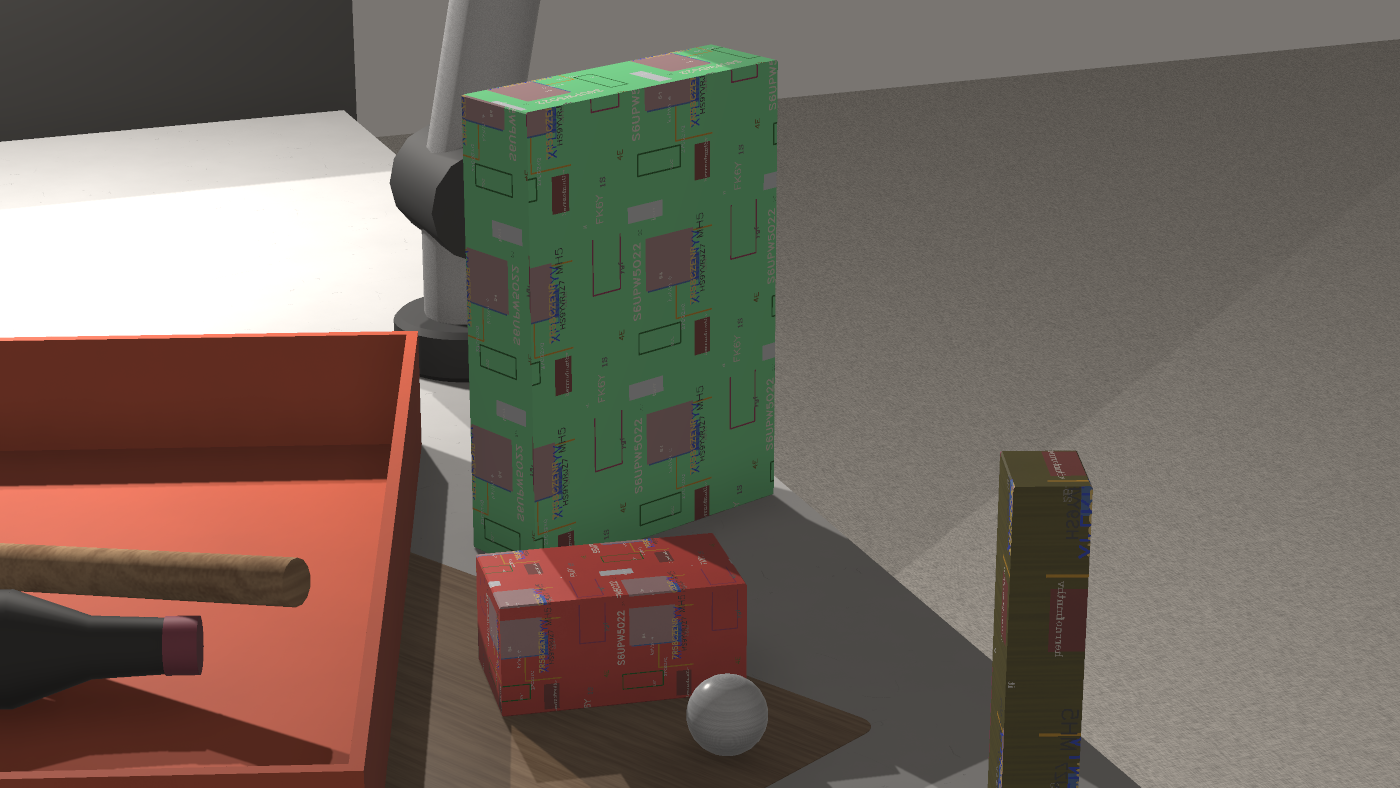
foreground pick, the ball at x=727, y=714 vs pixel x=220, y=313: ball at x=727, y=714
the box at x=608, y=622 → the ball at x=727, y=714 length (metres): 0.09
d(pixel x=1013, y=672, pixel x=474, y=114) (metres): 0.50
